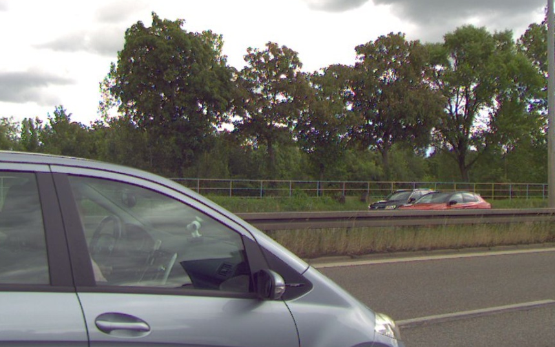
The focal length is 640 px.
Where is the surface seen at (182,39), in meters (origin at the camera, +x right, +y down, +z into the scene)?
(-5.44, -7.28, 35.63)

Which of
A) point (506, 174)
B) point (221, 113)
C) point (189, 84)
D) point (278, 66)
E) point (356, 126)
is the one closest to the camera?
point (189, 84)

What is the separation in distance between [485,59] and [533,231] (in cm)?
3642

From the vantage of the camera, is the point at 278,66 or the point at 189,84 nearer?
the point at 189,84

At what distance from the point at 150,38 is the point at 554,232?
2518 cm

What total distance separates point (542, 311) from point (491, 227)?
25.5 feet

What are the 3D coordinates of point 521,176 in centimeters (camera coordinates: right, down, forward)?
(2203, 30, 6271)

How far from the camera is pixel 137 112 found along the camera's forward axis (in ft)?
126

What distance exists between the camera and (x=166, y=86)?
36.4 meters

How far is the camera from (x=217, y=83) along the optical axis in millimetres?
36958

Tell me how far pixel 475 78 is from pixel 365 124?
367 inches

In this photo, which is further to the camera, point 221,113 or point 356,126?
point 356,126

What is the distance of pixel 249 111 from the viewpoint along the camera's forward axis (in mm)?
40936

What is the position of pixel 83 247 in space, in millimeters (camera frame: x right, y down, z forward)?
(-795, 291, 2515)

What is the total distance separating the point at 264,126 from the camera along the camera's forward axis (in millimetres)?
40227

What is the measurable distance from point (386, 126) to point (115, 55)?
19.6m

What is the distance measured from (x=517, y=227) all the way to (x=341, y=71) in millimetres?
31466

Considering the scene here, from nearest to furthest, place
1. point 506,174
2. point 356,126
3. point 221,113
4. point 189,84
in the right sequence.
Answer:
point 189,84 < point 221,113 < point 356,126 < point 506,174

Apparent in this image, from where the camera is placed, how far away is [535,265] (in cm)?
1114

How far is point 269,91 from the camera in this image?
41.5 metres

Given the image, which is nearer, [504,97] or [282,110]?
[282,110]

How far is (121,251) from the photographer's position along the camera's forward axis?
101 inches

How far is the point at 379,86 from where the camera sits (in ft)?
152
